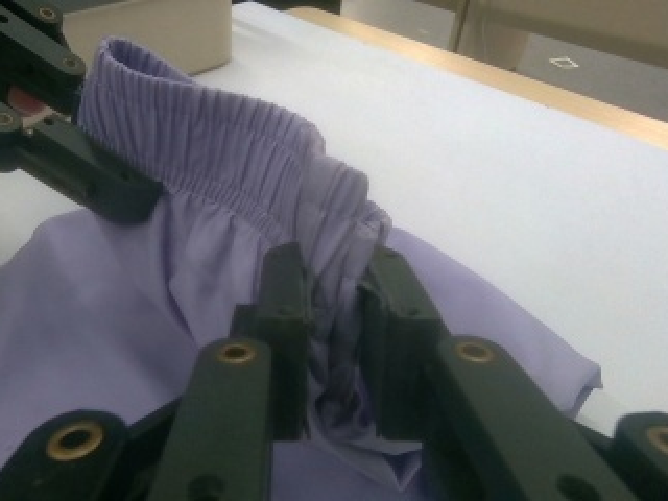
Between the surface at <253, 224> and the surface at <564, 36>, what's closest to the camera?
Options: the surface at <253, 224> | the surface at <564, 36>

the surface at <253, 224>

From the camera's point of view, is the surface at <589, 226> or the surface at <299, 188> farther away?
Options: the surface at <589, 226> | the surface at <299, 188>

the surface at <589, 226>

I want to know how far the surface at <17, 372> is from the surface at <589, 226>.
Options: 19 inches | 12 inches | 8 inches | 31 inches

12 inches

